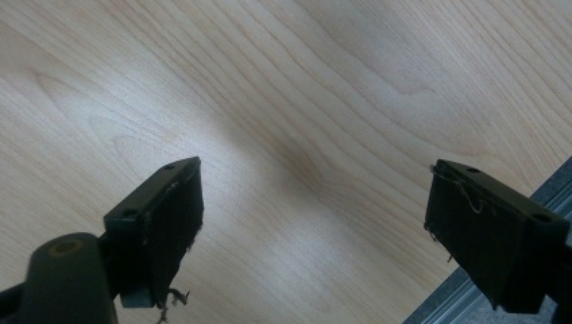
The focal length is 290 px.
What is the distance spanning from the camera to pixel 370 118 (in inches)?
6.18

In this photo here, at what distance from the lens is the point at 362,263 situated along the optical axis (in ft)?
0.57

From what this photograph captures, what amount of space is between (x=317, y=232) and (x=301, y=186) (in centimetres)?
2.9

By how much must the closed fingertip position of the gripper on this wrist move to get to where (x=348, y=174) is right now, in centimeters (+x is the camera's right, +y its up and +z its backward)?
(2.6, -0.1, -5.0)

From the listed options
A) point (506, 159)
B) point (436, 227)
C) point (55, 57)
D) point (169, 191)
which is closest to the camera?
point (169, 191)

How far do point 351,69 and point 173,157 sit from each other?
10.3 centimetres

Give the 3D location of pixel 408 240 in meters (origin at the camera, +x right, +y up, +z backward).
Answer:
(0.072, -0.047, -0.173)

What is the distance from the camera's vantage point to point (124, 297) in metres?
0.07

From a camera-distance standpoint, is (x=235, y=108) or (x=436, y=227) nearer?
(x=436, y=227)

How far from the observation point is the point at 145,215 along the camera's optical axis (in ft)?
0.21

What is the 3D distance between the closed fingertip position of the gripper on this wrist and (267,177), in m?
0.05

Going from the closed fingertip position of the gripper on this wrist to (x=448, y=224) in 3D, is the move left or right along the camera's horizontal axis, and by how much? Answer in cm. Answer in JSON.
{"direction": "right", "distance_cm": 4.1}

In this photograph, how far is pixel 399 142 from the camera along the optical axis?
0.16 metres

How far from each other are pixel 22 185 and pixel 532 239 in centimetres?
20.9

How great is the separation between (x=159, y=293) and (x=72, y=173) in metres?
0.12

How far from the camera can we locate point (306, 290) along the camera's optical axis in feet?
0.57

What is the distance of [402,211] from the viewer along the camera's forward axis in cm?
16.9

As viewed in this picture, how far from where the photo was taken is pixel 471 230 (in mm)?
79

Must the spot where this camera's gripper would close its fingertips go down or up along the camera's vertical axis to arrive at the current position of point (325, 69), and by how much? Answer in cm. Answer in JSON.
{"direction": "up", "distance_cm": 5.4}

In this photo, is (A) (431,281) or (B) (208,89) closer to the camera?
(B) (208,89)

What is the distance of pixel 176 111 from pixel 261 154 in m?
0.05

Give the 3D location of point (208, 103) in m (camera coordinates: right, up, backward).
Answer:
(-0.039, 0.030, -0.150)

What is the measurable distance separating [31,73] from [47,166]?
4.6 centimetres

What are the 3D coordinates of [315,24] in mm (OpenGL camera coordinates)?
(15, 68, -146)

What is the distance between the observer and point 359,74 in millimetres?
152

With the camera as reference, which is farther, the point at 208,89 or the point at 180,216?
the point at 208,89

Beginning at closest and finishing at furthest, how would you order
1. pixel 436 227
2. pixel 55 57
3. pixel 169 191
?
pixel 169 191
pixel 436 227
pixel 55 57
